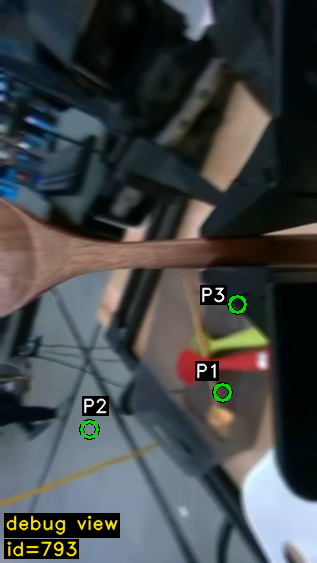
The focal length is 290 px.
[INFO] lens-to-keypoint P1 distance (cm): 32.7
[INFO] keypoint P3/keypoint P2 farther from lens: keypoint P2
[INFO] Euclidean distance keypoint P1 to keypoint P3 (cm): 28.5
